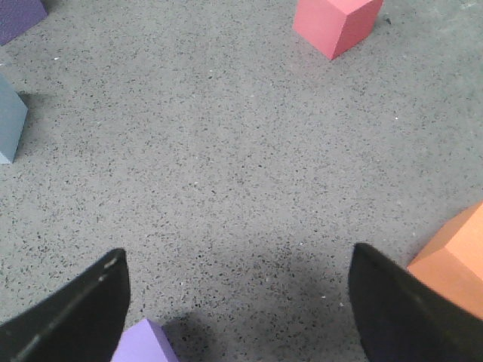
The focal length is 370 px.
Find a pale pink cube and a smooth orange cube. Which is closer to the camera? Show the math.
Pale pink cube: at (333, 26), depth ≈ 37.2 cm
Smooth orange cube: at (448, 265), depth ≈ 25.7 cm
Comparison: 25.7 < 37.2
Answer: smooth orange cube
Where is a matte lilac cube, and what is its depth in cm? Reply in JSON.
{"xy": [19, 14], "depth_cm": 38.7}
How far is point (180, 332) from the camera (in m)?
0.275
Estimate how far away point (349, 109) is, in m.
0.375
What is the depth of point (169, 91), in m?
0.375
